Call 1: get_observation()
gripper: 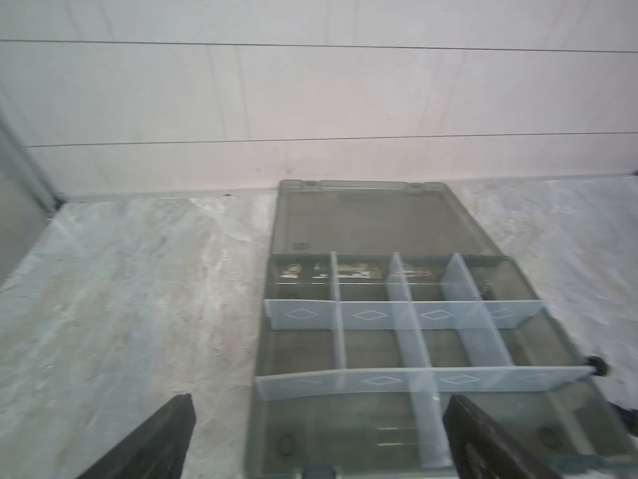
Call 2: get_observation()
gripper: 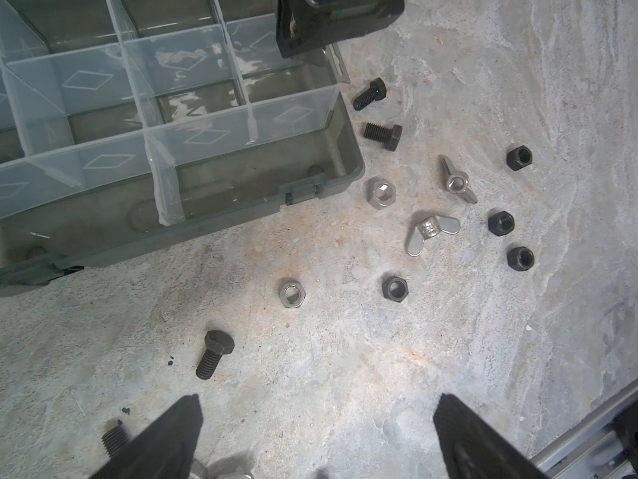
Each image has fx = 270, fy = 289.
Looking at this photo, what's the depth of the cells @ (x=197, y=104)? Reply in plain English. 25.6 centimetres from the camera.
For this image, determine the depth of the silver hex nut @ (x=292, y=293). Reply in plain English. 24.2 centimetres or so.
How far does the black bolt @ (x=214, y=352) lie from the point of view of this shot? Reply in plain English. About 20.8 centimetres.
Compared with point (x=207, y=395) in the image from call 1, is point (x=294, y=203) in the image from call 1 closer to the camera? no
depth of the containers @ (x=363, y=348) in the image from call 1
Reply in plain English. Looks like 28.9 centimetres.
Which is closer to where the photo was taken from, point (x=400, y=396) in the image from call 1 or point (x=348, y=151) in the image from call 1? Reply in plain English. Going with point (x=400, y=396) in the image from call 1.
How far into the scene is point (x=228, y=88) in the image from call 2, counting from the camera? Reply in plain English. Approximately 26.3 centimetres.
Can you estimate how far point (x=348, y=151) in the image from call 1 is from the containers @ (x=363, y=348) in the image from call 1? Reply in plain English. It comes to 32.1 centimetres.
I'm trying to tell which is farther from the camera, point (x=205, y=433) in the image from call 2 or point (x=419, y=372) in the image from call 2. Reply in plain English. Point (x=419, y=372) in the image from call 2.
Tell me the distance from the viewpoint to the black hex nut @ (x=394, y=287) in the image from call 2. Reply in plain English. It's roughly 25.7 centimetres from the lens.
